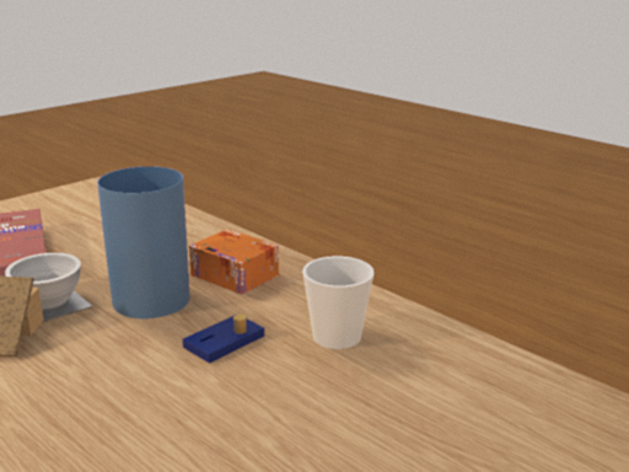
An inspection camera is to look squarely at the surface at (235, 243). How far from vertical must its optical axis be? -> 0 deg
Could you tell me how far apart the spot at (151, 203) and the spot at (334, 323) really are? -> 24 centimeters
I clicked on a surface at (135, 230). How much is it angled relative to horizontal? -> 90 deg
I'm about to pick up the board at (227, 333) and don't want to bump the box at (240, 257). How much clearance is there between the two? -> 7 centimeters
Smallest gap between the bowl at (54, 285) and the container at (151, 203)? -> 3 centimeters
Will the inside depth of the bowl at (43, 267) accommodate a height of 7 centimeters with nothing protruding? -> No
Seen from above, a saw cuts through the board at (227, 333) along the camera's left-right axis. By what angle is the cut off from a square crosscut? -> 44 deg
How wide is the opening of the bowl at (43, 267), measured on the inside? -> 7 centimeters
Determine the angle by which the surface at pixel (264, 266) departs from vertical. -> 0 deg
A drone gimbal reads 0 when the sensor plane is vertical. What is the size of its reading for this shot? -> 23 deg
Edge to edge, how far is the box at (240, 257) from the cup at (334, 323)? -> 12 centimeters
